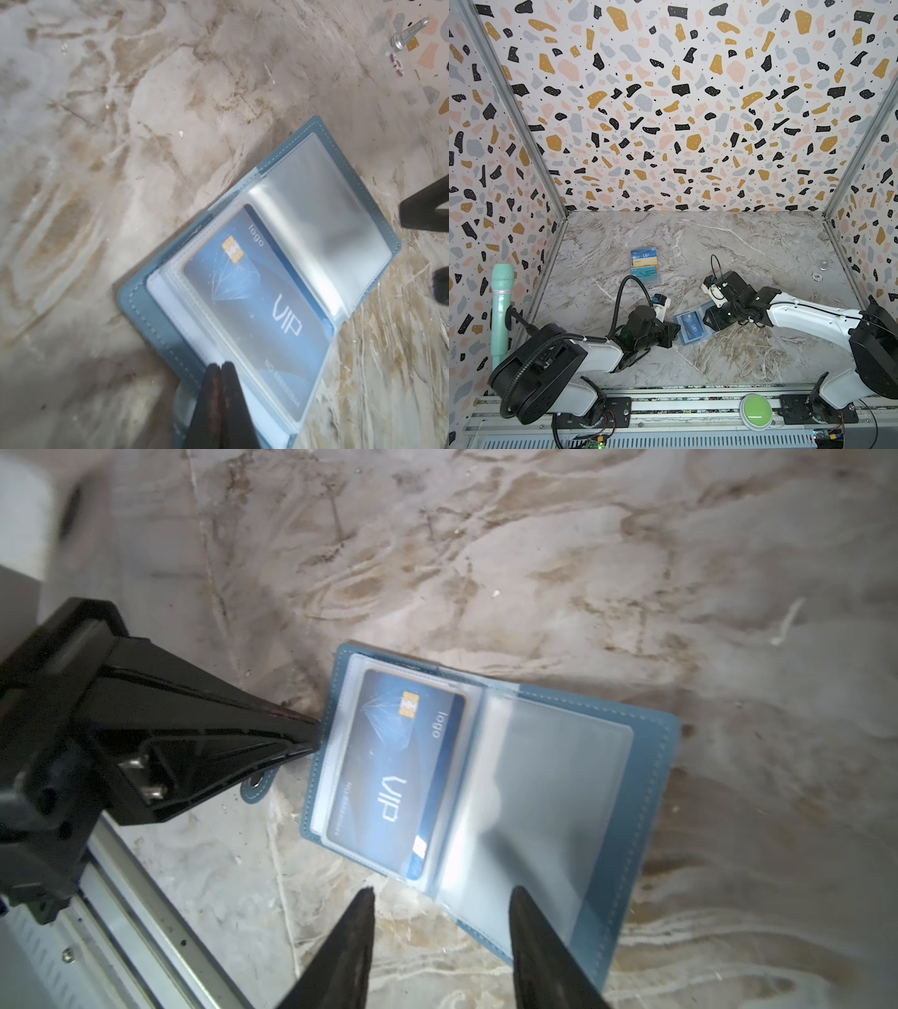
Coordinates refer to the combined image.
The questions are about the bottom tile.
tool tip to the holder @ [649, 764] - 8.1 centimeters
